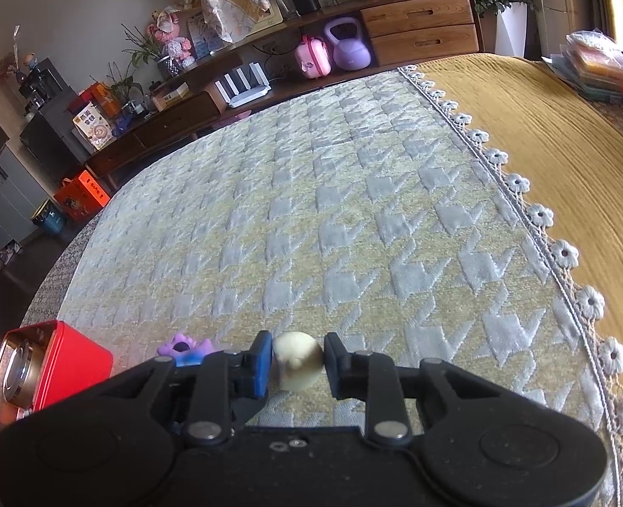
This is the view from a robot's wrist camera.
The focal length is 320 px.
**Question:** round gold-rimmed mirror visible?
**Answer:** No

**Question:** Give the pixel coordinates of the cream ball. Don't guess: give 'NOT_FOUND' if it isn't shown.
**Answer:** (297, 364)

